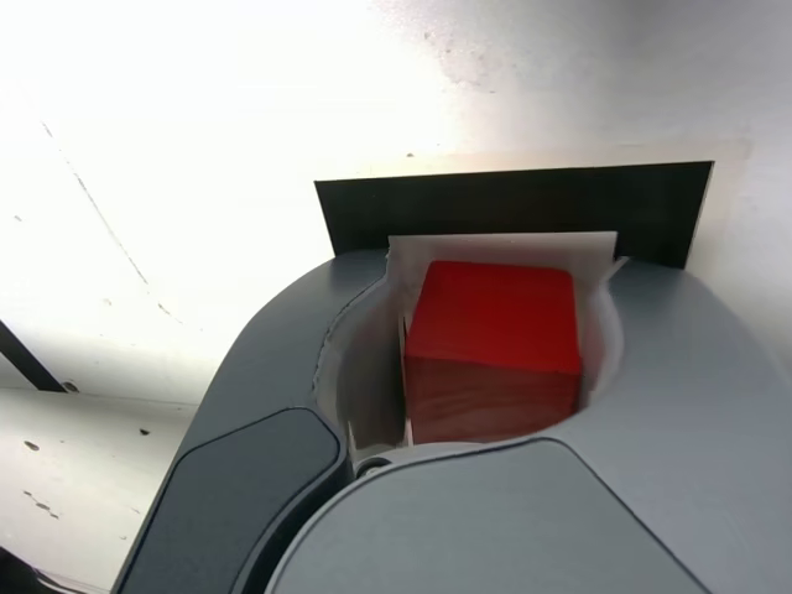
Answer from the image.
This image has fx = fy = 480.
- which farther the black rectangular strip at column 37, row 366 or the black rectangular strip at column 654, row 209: the black rectangular strip at column 37, row 366
